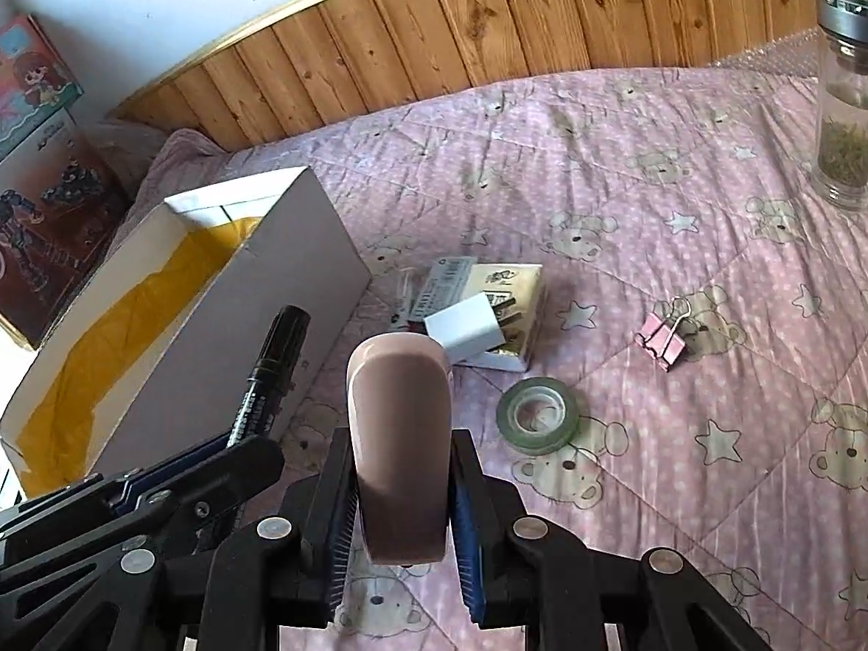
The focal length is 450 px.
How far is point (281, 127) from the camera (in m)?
0.76
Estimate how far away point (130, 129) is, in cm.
79.5
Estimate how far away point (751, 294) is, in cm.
23.8
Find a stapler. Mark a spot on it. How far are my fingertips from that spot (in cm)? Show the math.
Where the fingertips would meet: pixel (403, 449), depth ≈ 12.9 cm
Stapler: pixel (397, 445), depth ≈ 9.8 cm
Ahead = object depth - fingertip depth = 9.8 - 12.9 = -3.1 cm
Right of the fingertips ≈ -0.2 cm
Down from the fingertips ≈ -1.0 cm
Total distance = √(ahead² + right² + down²) = √((-3.1)² + (-0.2)² + (-1.0)²) = 3.3 cm
